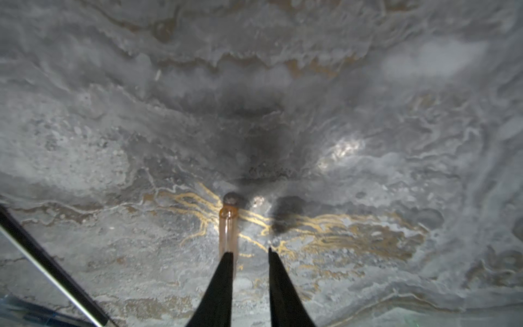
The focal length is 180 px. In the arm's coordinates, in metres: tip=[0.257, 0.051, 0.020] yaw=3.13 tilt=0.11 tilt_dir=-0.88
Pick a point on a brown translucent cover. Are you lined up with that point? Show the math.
Brown translucent cover: pixel (228, 226)
Where the gripper would land: (256, 242)
Gap right in the image ~ -0.016 m
Gap up in the image ~ 0.012 m
Image right, in the arm's axes = (cos(yaw), sin(yaw)) = (cos(3.13), sin(3.13)) = (-1.000, 0.012)
Image up, in the arm's axes = (-sin(yaw), cos(yaw)) = (-0.012, -1.000)
Move = gap right * image right + gap up * image up = -0.016 * (-1.000, 0.012) + 0.012 * (-0.012, -1.000) = (0.016, -0.012) m
Goal = tip + move = (0.257, 0.051) + (0.016, -0.012) = (0.273, 0.039) m
Length of the move = sqrt(0.016**2 + (-0.012)**2) = 0.02000 m
Lined up (within 0.02 m)? 0.02000 >= 0.02, so no
